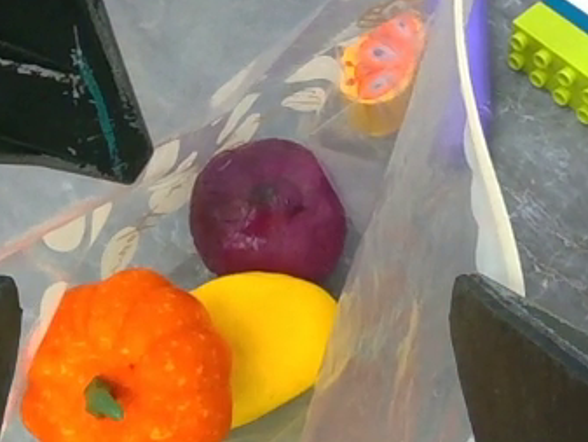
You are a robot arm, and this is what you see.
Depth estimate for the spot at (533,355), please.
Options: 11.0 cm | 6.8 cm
11.0 cm

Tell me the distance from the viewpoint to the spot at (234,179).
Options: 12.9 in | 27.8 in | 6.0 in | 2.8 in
12.9 in

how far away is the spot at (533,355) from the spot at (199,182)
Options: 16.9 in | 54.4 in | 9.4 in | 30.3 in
9.4 in

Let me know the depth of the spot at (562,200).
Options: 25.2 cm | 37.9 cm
37.9 cm

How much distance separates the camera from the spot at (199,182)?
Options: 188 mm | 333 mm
333 mm

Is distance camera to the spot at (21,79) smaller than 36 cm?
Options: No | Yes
Yes

